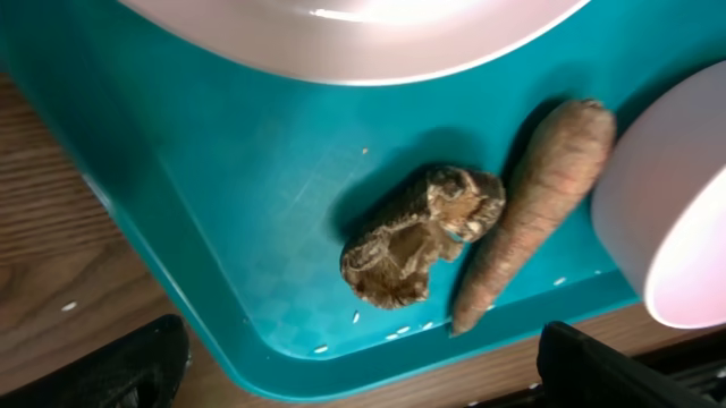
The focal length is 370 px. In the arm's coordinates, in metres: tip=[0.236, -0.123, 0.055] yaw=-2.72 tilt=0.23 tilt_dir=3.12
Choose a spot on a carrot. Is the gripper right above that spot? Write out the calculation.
Carrot: at (560, 166)
Where the gripper would land: (330, 209)
Gap right in the picture ~ 0.080 m
Gap up in the picture ~ 0.023 m
Picture right, in the arm's axes = (cos(yaw), sin(yaw)) = (cos(-2.72), sin(-2.72)) = (-0.912, -0.409)
Picture up, in the arm's axes = (-sin(yaw), cos(yaw)) = (0.409, -0.912)
Move = gap right * picture right + gap up * picture up = 0.080 * (-0.912, -0.409) + 0.023 * (0.409, -0.912) = (-0.064, -0.054) m
New position = tip + move = (0.236, -0.123) + (-0.064, -0.054) = (0.172, -0.177) m
Length of the move = sqrt((-0.064)**2 + (-0.054)**2) = 0.084 m
Lined up (within 0.02 m)? 0.084 >= 0.02, so no
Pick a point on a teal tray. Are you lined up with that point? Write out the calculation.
Teal tray: at (216, 146)
Where the gripper would land: (330, 209)
Gap right in the picture ~ -0.037 m
Gap up in the picture ~ 0.029 m
Picture right, in the arm's axes = (cos(yaw), sin(yaw)) = (cos(-2.72), sin(-2.72)) = (-0.912, -0.409)
Picture up, in the arm's axes = (-sin(yaw), cos(yaw)) = (0.409, -0.912)
Move = gap right * picture right + gap up * picture up = -0.037 * (-0.912, -0.409) + 0.029 * (0.409, -0.912) = (0.046, -0.011) m
New position = tip + move = (0.236, -0.123) + (0.046, -0.011) = (0.282, -0.134) m
Length of the move = sqrt(0.046**2 + (-0.011)**2) = 0.047 m
Lined up (within 0.02 m)? 0.047 >= 0.02, so no
